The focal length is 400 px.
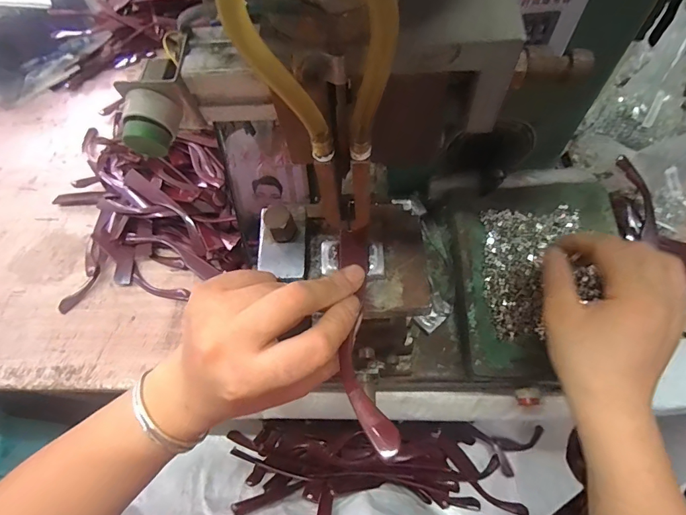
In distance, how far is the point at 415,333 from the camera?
0.400 meters

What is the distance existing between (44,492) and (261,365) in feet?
0.665

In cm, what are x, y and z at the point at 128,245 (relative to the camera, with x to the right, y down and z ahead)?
(-27.2, -1.6, 51.0)

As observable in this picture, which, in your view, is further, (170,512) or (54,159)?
(54,159)

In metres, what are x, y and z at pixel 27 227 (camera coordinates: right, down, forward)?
(-0.446, -0.043, 0.566)

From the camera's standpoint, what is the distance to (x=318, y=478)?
1.571ft

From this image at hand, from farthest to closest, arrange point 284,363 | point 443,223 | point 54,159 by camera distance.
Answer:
1. point 54,159
2. point 443,223
3. point 284,363

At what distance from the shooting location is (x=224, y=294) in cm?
22.8

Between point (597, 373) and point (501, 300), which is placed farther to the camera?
point (501, 300)

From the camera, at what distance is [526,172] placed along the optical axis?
43.3 centimetres

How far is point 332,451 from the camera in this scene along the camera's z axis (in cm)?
49.1

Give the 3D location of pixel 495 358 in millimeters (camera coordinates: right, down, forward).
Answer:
(134, 89, 355)

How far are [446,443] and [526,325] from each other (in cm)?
28.1

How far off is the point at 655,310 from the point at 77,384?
1.827 ft

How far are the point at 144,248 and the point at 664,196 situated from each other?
659mm

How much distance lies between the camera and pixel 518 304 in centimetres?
38.0

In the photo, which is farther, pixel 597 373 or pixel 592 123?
pixel 592 123

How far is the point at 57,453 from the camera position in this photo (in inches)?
10.87

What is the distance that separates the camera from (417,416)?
429mm

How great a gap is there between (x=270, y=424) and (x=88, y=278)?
0.297 meters

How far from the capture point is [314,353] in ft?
0.655

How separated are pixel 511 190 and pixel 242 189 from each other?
0.283m

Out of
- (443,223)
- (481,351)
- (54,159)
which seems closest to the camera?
(481,351)
